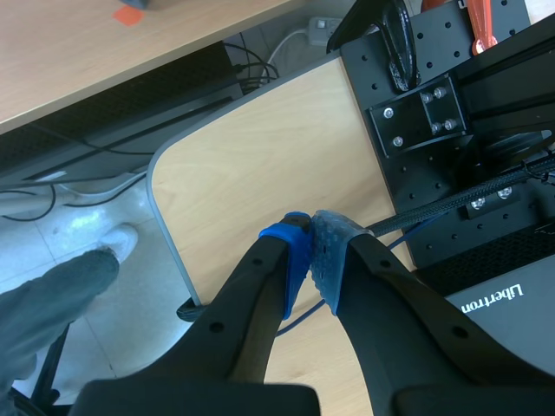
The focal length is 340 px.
1. How far does the black box at [507, 306] lie from the point of view of this shot, in mm? Answer in a sentence.
Looking through the camera, the black box at [507, 306] is about 309 millimetres away.
2. Work out whether point [297, 39] or point [424, 103] is the more distant one. Answer in a sentence.
Of point [297, 39] and point [424, 103], the more remote from the camera is point [297, 39].
3. Is point [32, 174] out past 330 millimetres from the camera?
yes
4. point [487, 287] or point [163, 324] nearer to camera
Answer in a sentence.
Of point [487, 287] and point [163, 324], nearest the camera position is point [487, 287].
5. depth check: point [231, 308] vs point [311, 15], which is farther
Answer in a sentence.
For point [231, 308] versus point [311, 15], the deeper object is point [311, 15].
